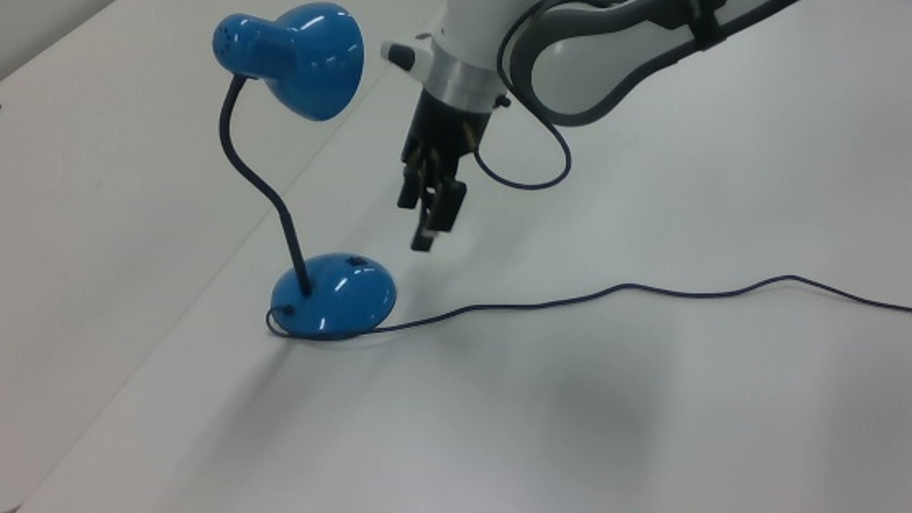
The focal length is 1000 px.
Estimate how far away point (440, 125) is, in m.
0.98
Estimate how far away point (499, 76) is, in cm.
94.6
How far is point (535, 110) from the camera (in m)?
0.87
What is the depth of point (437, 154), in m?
1.01
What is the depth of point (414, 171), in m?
1.09
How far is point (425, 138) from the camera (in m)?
0.99
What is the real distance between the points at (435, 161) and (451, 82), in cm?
9.6
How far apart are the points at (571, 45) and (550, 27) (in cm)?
2.5
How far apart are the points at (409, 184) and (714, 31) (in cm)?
40.2
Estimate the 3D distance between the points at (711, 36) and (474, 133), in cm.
26.4
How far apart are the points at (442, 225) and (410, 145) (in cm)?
12.1
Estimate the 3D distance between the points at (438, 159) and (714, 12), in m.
0.32
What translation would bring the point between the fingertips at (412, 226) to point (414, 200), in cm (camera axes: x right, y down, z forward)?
0.1, -2.9, 2.4
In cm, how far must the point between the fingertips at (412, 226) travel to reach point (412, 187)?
4.5
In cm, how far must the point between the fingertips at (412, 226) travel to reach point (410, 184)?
4.8
